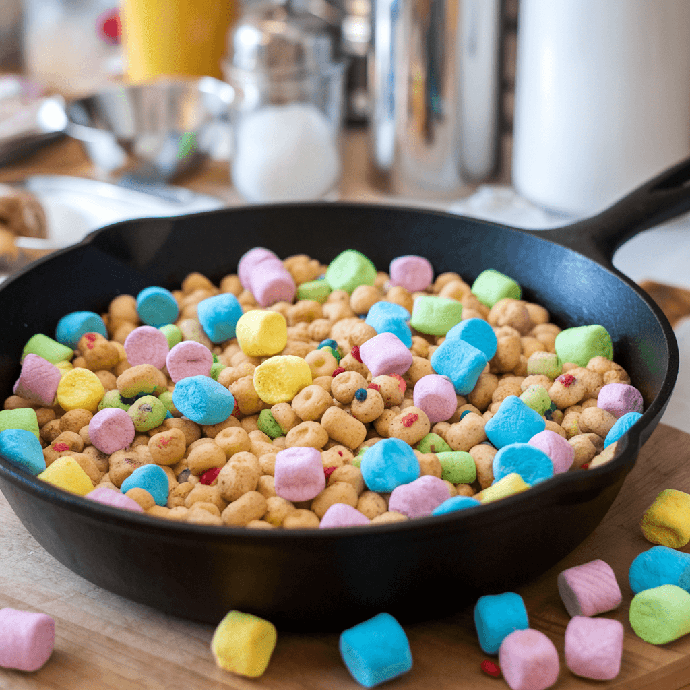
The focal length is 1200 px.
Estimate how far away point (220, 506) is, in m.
0.39
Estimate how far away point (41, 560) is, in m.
0.41
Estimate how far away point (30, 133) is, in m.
0.79
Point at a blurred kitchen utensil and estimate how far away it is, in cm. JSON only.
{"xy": [153, 129], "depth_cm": 77.6}
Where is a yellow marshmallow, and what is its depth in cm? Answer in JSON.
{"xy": [243, 643], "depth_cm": 35.8}
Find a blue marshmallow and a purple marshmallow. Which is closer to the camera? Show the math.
Blue marshmallow: at (203, 399), depth: about 42.1 cm
Purple marshmallow: at (419, 496), depth: about 37.8 cm
Comparison: 37.8 < 42.1
Closer: purple marshmallow
